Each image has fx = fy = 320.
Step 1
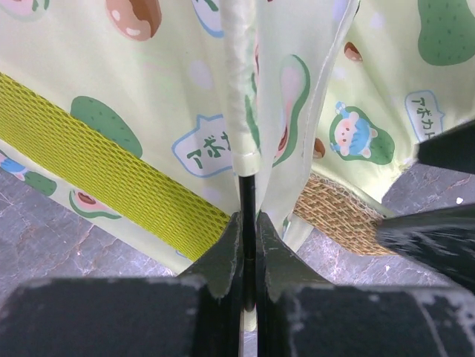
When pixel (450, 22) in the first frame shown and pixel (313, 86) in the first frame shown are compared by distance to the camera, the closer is pixel (313, 86) in the first frame shown.
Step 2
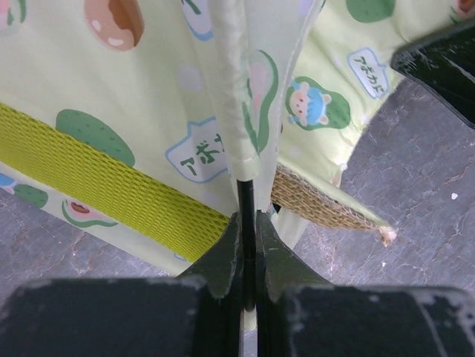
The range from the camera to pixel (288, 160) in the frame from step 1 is 14 cm.
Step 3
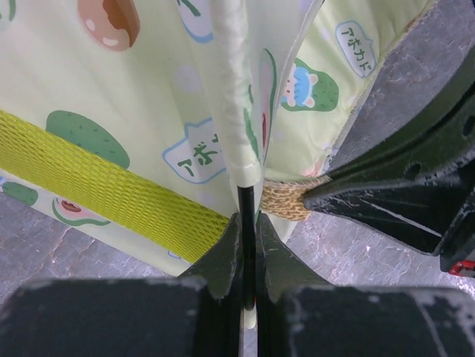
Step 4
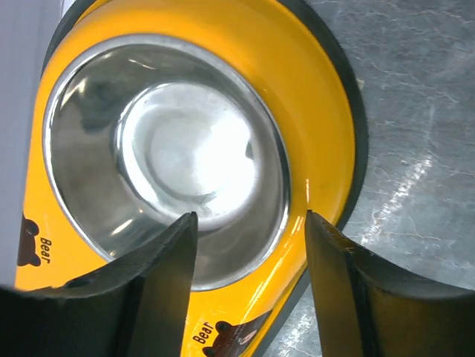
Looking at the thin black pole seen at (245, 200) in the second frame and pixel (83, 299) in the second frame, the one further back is the thin black pole seen at (245, 200) in the second frame.
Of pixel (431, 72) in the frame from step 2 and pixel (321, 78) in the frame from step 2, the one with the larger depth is pixel (321, 78) in the frame from step 2.
